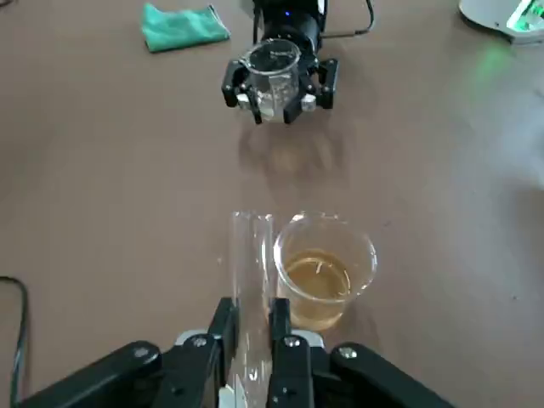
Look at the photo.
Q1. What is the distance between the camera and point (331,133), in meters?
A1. Maybe 0.470 m.

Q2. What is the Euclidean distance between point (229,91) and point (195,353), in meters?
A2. Around 0.331 m, point to point.

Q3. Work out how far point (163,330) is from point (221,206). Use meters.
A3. 0.151 m

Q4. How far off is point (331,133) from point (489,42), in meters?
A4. Around 0.412 m, point to point.

